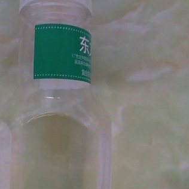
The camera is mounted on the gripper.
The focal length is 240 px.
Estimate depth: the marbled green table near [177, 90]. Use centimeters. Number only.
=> 17.3
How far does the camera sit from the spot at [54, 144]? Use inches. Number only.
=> 6.3
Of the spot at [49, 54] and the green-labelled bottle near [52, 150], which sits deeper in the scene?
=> green-labelled bottle near [52, 150]
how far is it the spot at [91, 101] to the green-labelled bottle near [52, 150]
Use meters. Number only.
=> 0.044
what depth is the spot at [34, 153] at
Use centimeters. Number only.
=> 15.8
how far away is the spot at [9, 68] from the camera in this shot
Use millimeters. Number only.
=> 158
